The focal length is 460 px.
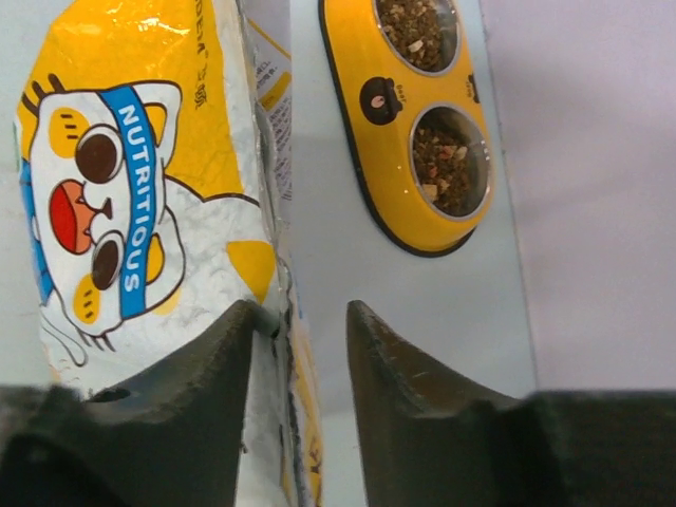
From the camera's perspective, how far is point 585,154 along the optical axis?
1.994ft

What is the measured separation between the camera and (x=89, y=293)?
194mm

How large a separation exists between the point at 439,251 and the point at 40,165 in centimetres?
46.1

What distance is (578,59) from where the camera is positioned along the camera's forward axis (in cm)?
60.5

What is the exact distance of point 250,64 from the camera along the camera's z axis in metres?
0.15

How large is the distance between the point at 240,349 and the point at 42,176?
152mm

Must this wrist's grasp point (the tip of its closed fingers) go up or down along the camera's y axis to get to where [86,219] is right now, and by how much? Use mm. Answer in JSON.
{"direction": "up", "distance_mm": 34}

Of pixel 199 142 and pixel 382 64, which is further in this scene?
pixel 382 64

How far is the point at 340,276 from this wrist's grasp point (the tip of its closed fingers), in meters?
0.34

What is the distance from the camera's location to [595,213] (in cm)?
60.5

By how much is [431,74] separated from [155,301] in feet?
1.51

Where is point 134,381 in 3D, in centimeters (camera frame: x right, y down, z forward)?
(-3.8, 2.4, 8.1)

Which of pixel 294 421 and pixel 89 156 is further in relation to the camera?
pixel 89 156

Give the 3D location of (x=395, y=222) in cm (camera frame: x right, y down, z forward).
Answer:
(6.3, -3.5, 52.0)

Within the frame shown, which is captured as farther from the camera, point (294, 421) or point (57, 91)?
point (57, 91)

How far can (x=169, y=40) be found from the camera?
17.8cm

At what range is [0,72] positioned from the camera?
1.041ft

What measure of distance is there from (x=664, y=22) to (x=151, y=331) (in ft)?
2.07

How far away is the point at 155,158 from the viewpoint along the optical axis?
18.2cm

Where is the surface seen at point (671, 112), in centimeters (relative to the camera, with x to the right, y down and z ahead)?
(36.9, -15.7, 53.5)

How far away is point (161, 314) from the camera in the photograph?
0.566 ft

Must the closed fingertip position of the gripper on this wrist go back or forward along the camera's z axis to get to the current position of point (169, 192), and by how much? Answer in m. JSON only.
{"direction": "forward", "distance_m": 0.025}

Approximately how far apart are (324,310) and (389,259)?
10.6 centimetres

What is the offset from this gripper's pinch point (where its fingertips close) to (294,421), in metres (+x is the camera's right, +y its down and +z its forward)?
(-0.001, 0.039, 0.004)

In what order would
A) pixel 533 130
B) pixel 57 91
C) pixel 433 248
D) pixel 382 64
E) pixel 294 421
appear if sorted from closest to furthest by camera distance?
1. pixel 294 421
2. pixel 57 91
3. pixel 382 64
4. pixel 433 248
5. pixel 533 130

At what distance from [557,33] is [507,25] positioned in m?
0.08

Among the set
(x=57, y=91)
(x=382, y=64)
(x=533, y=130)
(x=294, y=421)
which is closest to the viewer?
(x=294, y=421)
